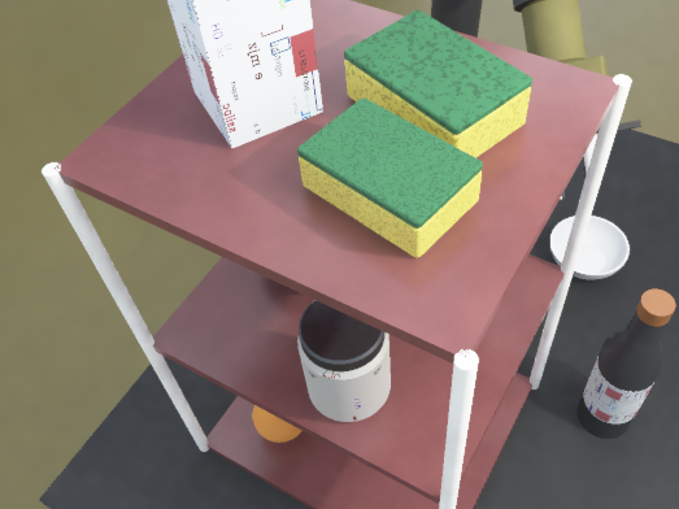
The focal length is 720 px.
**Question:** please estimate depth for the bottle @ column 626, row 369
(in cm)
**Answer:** 69.3cm

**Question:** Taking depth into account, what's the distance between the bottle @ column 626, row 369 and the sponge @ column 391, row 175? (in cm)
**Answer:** 40.8cm

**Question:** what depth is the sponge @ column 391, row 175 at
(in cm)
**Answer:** 41.3cm

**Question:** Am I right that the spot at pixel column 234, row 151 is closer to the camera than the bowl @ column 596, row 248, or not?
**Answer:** yep

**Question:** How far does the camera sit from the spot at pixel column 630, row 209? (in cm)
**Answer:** 100.9cm

